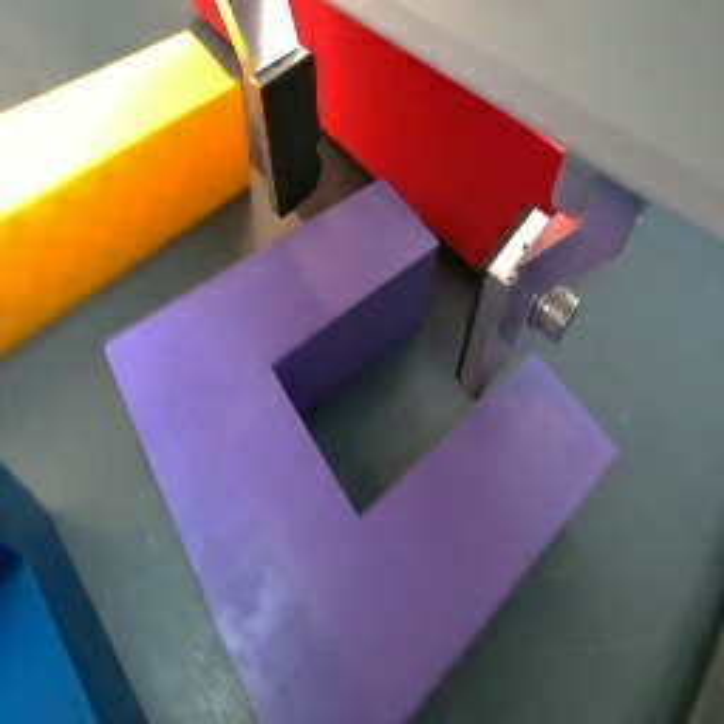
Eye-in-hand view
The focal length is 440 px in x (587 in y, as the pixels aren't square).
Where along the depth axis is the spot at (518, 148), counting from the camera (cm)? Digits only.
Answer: 14.0
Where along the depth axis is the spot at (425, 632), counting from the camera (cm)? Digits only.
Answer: 9.4
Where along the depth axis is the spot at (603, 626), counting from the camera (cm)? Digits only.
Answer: 12.5
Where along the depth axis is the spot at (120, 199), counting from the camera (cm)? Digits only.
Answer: 15.3
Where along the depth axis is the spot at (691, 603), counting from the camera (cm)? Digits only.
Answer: 13.0
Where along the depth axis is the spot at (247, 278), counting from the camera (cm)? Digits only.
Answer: 13.2
